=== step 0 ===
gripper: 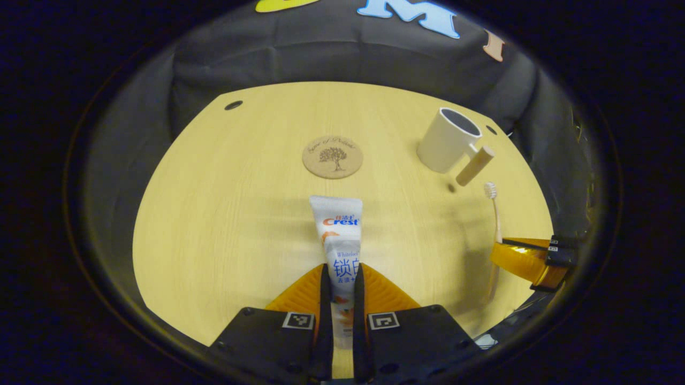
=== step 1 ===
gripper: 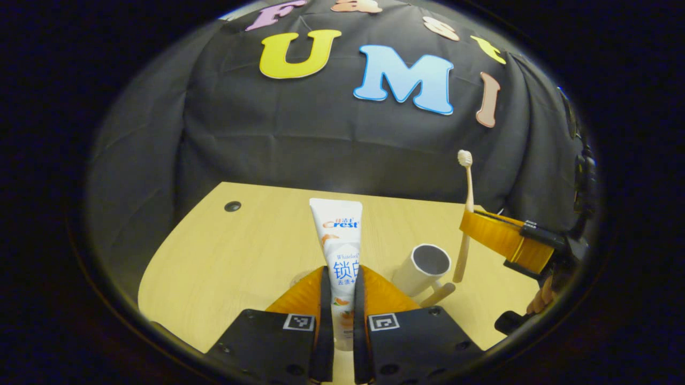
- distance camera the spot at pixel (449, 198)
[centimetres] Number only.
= 80.4
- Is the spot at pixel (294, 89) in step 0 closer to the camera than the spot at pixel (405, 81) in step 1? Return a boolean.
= True
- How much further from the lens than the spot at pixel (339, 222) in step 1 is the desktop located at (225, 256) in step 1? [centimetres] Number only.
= 21.9
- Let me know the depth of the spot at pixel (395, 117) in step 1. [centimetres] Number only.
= 62.0
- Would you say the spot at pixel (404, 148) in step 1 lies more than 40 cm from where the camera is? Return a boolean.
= True
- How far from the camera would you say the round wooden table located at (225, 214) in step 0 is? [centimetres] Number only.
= 19.5
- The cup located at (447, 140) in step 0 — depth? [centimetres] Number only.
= 21.2
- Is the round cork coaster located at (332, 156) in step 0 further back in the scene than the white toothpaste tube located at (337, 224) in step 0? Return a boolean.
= True
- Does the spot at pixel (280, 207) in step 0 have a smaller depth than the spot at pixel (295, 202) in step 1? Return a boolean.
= True
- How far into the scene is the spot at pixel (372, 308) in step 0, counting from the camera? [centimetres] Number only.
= 8.0
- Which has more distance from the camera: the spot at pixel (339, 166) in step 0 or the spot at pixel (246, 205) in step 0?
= spot at pixel (339, 166) in step 0
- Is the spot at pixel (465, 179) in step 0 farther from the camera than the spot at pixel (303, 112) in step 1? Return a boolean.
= False
